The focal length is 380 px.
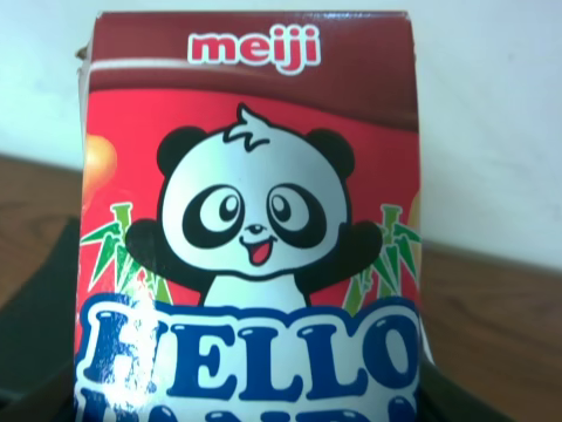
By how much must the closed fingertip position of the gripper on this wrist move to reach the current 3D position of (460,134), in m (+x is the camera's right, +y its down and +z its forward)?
(0.217, -0.123, 0.367)

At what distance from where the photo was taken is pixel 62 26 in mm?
416

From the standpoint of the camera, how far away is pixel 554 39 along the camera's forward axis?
37.2cm

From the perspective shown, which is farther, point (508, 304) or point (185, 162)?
point (508, 304)

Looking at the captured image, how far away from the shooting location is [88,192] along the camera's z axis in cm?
6.5

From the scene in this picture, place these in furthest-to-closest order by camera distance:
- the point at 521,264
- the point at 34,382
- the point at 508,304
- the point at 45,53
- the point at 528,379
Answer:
the point at 521,264, the point at 508,304, the point at 528,379, the point at 45,53, the point at 34,382

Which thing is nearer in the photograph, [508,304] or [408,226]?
[408,226]

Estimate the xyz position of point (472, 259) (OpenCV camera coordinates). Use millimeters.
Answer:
(275, 70, 578)

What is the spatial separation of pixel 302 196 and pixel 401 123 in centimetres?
2.3

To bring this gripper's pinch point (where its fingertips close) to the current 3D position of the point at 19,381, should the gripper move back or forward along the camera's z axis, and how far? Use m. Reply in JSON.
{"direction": "forward", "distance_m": 0.271}

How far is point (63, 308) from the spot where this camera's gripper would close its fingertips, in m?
0.449

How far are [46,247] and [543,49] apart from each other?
64.0cm

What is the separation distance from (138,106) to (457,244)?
24.37 inches

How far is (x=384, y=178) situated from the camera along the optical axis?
0.233 ft

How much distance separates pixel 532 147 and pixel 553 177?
2.33 inches

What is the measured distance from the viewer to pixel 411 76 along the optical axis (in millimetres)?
73

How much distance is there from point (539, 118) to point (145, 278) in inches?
19.17

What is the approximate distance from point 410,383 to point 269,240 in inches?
1.38

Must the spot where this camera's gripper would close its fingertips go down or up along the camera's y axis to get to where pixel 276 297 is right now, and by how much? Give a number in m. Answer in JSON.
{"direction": "up", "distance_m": 0.019}

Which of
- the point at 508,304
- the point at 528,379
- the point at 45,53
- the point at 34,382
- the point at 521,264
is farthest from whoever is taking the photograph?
the point at 521,264

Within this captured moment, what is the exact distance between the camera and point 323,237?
69mm

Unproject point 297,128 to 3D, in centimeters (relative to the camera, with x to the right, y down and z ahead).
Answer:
(0.3, -1.5, 7.0)

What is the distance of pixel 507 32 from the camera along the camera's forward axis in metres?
0.372

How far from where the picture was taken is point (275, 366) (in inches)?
2.57

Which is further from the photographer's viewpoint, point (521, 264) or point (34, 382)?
point (521, 264)

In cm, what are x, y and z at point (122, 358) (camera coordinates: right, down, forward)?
(-2.8, 2.6, 6.3)

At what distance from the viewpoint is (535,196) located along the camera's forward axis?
513mm
